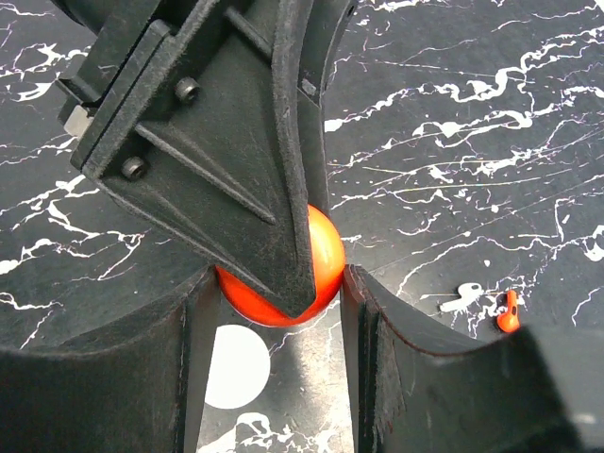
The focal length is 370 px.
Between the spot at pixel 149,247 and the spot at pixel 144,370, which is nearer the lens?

spot at pixel 144,370

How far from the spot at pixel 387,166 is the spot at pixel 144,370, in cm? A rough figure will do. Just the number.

27

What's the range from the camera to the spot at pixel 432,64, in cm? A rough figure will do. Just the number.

35

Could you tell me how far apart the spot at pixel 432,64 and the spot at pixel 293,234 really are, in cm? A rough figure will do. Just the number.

31

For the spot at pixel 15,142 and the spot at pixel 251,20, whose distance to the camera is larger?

spot at pixel 15,142

